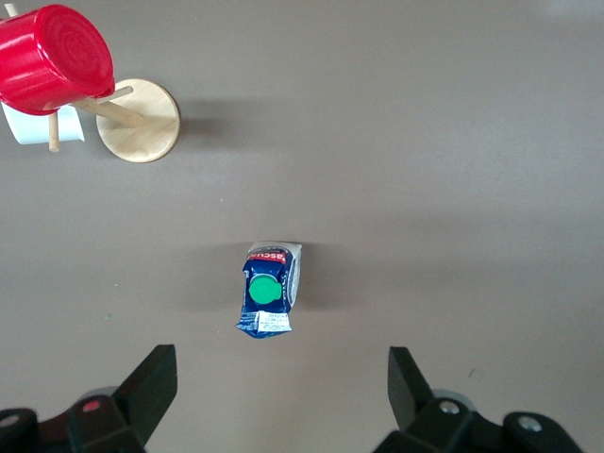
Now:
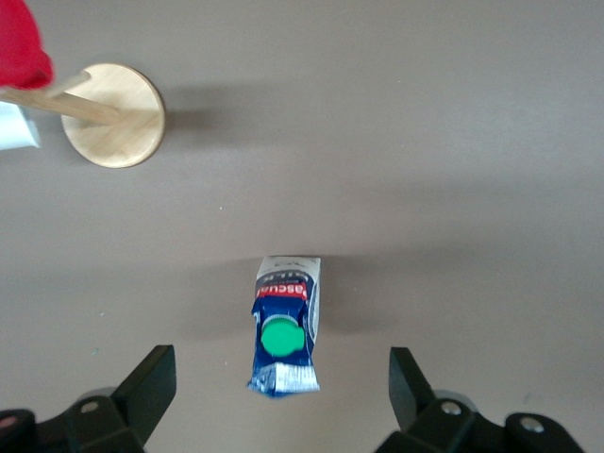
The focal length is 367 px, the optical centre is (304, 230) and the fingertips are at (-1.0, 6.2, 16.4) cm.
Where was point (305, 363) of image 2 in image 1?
[281, 311]
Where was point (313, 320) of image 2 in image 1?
[292, 290]
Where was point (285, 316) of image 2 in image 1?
[267, 274]
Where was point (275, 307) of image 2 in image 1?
[260, 267]
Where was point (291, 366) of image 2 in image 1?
[270, 313]
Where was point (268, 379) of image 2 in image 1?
[253, 322]
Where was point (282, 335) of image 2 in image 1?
[265, 288]
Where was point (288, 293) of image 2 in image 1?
[271, 258]
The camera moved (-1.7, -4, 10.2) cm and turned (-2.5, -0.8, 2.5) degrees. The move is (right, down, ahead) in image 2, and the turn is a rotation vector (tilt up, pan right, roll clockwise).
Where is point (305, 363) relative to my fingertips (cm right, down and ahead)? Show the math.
Same point in image 1: (281, 311)
Lens distortion: small
With the camera's turn undone = (281, 311) rotated by (2.5, 0.8, -2.5) degrees = (289, 295)
Shift in y = 295 - 363 = -68 px
Pixels from centre = 295 - 230 = 65 px
Depth = (focal length * move down - pixels from centre * move ahead) / shift = (367 * (-4) - 65 * 10.2) / (-68) = (-1468 - 663) / (-68) = -2131 / (-68) = 31.3 cm
Right of the camera = (x - centre x) * depth / focal length = (305 - 304) * 31.3 / 367 = 0.1 cm
Down from the camera = (y - centre y) * depth / focal length = (363 - 230) * 31.3 / 367 = 11.3 cm
From the fingertips = (right, down, depth) - fingertips = (0.1, 11.3, 31.3) - (-1.0, 6.2, 16.4) = (1.1, 5.1, 14.9) cm
Between the fingers? no
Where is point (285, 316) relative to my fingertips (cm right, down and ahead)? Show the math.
Same point in image 1: (267, 274)
Lens distortion: small
With the camera's turn undone = (267, 274) rotated by (2.5, 0.8, -2.5) degrees = (274, 259)
Shift in y = 259 - 316 = -57 px
Pixels from centre = 259 - 230 = 29 px
Depth = (focal length * move down - pixels from centre * move ahead) / shift = (367 * (-4) - 29 * 10.2) / (-57) = (-1468 - 295.8) / (-57) = -1763.8 / (-57) = 30.9 cm
Right of the camera = (x - centre x) * depth / focal length = (285 - 304) * 30.9 / 367 = -1.6 cm
Down from the camera = (y - centre y) * depth / focal length = (316 - 230) * 30.9 / 367 = 7.2 cm
From the fingertips = (right, down, depth) - fingertips = (-1.6, 7.2, 30.9) - (-1.0, 6.2, 16.4) = (-0.6, 1.0, 14.5) cm
Between the fingers? no
